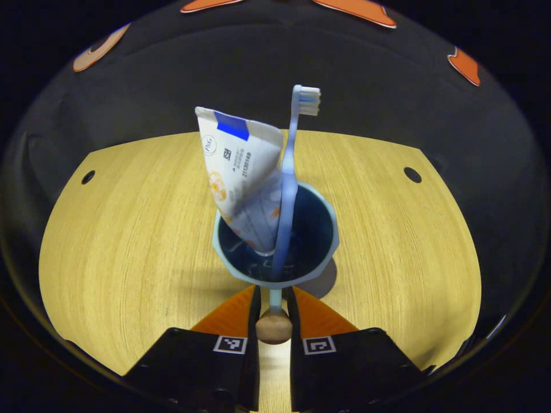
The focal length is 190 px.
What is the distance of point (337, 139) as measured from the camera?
1.405ft

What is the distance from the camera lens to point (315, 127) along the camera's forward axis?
15.45 inches

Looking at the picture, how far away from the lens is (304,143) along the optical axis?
16.28 inches

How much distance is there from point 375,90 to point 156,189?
0.527 meters

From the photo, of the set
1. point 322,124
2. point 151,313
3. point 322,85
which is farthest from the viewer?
point 322,124

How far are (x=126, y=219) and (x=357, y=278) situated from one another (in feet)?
1.487

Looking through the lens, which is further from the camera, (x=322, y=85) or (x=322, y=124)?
(x=322, y=124)

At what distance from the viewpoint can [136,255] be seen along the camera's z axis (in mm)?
254

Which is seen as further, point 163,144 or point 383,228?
point 163,144

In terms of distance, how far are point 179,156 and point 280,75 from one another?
0.321 m

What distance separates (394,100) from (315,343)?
0.466m

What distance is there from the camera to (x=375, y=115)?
1.080 feet

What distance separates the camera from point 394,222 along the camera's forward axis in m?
0.302

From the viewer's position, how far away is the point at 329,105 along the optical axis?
1.060ft

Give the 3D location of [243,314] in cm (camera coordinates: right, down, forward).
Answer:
(-1.8, 7.1, 8.9)

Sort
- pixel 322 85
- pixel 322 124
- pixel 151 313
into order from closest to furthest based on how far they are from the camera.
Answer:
pixel 151 313, pixel 322 85, pixel 322 124

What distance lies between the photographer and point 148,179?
0.361m

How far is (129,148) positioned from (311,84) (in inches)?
21.63

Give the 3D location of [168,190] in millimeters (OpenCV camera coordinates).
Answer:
(-230, -40, 347)

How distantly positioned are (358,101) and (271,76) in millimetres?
188

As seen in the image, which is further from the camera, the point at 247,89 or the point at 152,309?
the point at 247,89

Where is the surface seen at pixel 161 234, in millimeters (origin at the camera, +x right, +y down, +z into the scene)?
(-208, 58, 286)

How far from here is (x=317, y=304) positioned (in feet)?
0.332
